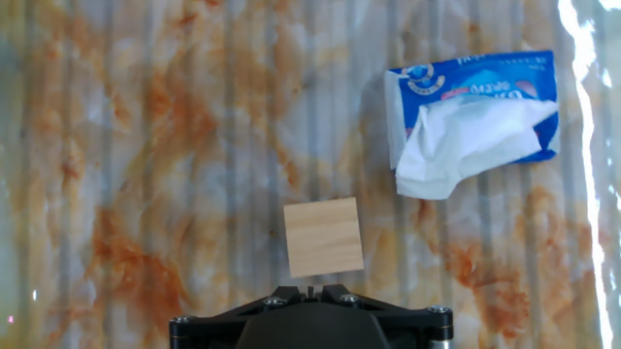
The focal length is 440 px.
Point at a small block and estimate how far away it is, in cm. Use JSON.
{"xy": [324, 245], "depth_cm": 35.9}
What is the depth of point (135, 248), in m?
0.419
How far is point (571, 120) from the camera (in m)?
0.421
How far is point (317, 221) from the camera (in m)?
0.361
